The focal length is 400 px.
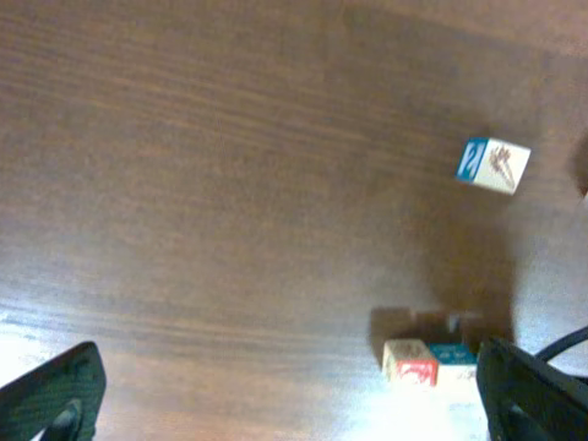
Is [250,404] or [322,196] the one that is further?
[250,404]

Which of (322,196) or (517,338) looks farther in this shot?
(517,338)

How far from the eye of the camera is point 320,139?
28.1 centimetres

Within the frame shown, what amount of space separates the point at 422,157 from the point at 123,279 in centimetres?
23.7

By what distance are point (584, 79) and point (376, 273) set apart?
0.20 metres

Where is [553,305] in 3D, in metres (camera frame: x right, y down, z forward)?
(0.209, 0.069, 0.318)

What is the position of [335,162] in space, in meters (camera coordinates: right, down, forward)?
(0.029, -0.042, 0.285)

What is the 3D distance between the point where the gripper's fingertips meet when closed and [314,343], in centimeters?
22.7

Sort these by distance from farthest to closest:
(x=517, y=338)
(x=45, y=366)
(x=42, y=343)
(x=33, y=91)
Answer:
(x=517, y=338) → (x=42, y=343) → (x=33, y=91) → (x=45, y=366)

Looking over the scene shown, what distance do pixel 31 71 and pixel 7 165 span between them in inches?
2.62

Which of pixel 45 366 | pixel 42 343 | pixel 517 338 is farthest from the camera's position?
pixel 517 338

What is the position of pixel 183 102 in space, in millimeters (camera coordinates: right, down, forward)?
(-76, -81, 271)

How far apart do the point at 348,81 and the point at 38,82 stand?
0.21 metres

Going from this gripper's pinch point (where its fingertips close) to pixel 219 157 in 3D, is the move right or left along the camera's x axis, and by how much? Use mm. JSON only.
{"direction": "left", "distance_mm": 51}

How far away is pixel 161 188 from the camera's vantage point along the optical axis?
0.28m

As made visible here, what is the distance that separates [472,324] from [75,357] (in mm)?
305

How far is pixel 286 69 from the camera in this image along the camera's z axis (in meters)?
0.27

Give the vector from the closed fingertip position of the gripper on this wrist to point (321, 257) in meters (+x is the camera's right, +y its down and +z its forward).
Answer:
(0.022, -0.006, 0.204)

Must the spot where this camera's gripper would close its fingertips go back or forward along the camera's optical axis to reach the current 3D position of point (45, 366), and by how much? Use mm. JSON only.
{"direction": "back", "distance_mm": 17}

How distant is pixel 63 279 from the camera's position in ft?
0.95

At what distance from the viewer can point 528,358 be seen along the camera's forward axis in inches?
3.12

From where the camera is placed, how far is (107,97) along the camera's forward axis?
0.27m

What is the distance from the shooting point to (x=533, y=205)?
0.30 m

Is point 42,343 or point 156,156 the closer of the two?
point 156,156

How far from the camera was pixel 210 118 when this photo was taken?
0.27 metres

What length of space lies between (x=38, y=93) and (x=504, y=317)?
381 millimetres

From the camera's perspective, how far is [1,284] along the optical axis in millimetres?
289
